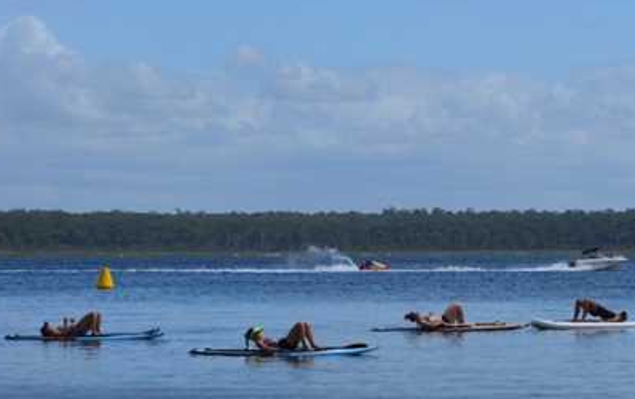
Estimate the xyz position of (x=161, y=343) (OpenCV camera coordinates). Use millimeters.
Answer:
(-4902, 4560, 66983)

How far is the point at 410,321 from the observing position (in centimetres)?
7232

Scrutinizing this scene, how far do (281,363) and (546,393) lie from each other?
12.8 metres

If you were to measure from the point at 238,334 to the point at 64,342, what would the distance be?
31.9 feet

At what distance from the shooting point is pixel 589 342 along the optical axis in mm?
64318

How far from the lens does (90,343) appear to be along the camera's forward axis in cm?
6642

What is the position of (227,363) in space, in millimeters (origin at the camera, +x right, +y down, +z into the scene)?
(-2394, 4357, 56406)

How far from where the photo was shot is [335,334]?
7492 cm

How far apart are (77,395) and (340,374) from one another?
802 centimetres

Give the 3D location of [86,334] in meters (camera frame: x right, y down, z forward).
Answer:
(-7.26, 4.25, 67.06)

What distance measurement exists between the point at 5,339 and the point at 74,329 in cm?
424

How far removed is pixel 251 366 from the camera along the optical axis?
180ft

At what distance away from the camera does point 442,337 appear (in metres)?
68.8

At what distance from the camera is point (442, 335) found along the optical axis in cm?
6945

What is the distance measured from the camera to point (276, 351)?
183 ft

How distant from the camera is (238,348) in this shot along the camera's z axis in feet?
206
